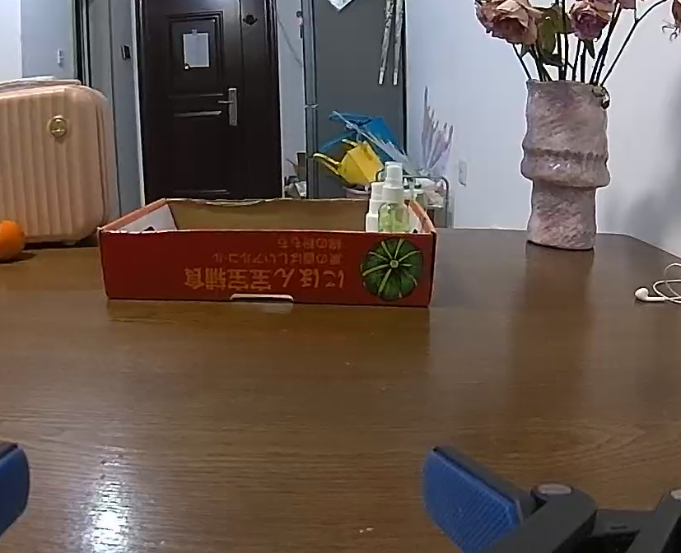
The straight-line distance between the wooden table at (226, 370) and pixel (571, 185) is 24.0 in.
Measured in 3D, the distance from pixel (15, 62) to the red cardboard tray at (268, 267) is 111.7 in.
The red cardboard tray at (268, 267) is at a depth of 22.9 in.
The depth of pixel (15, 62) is 105.5 in.
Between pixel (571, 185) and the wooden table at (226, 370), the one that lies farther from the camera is pixel (571, 185).
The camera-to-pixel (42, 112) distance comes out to 30.7 in.
